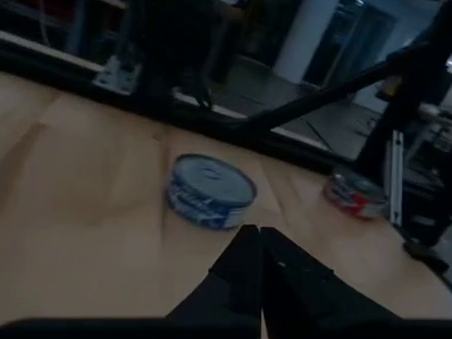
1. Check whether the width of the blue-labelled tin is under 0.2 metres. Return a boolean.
true
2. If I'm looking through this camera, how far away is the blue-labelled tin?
0.328 metres
